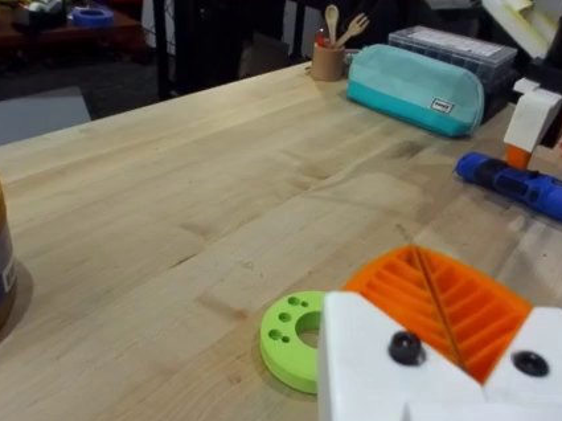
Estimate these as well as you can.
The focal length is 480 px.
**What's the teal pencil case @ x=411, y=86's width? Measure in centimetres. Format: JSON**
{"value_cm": 9.5}

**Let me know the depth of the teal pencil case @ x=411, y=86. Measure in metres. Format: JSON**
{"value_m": 0.716}

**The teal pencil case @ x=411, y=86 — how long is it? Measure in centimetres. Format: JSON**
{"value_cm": 21.6}

